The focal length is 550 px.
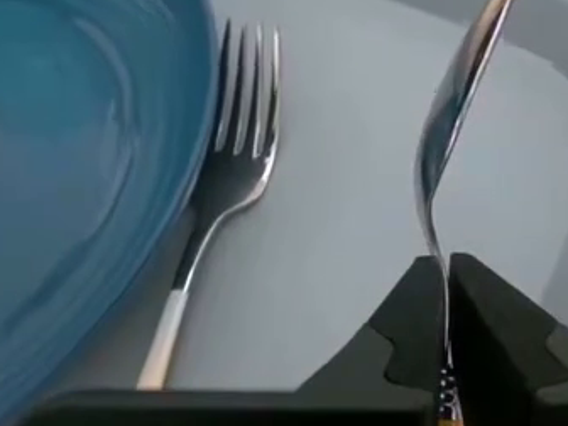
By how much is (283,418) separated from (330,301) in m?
0.137

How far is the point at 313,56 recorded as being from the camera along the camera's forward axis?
0.219 meters

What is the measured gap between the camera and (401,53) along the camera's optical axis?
213mm

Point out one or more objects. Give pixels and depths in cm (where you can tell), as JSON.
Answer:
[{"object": "spoon", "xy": [458, 97]}, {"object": "fork", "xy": [222, 173], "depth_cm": 19.8}]

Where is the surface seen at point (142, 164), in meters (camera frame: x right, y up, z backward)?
(-0.047, 0.017, -0.200)

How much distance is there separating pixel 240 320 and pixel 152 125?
3.12 inches

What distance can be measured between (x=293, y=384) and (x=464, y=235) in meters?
0.070

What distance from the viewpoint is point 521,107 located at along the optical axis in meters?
0.193

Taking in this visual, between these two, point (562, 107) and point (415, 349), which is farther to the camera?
point (562, 107)

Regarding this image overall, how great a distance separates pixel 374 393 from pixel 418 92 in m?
0.165

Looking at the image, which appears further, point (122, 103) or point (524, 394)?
point (122, 103)

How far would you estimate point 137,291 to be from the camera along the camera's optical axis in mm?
185

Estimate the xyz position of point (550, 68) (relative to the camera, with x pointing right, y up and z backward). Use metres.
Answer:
(0.104, 0.056, -0.199)

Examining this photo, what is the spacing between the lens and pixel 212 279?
7.21 inches

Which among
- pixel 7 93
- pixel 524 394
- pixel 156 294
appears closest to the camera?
pixel 524 394

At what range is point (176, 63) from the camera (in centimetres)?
21.5

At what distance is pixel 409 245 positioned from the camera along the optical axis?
0.176 m

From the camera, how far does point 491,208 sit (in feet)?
0.577
